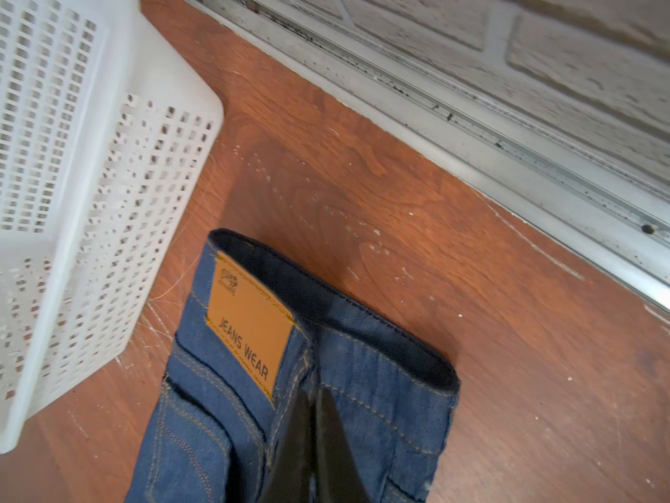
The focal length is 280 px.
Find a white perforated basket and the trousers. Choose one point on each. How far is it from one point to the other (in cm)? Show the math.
White perforated basket: at (76, 119), depth: about 31.4 cm
Trousers: at (274, 334), depth: about 15.6 cm
Offset in the image plane: about 30.3 cm
Depth offset = 31.4 - 15.6 = 15.8 cm
Distance = sqrt(offset in the image plane^2 + depth offset^2) = sqrt(30.3^2 + 15.8^2) = 34.2 cm
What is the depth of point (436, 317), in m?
0.17
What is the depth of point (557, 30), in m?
0.10
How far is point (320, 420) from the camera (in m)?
0.08
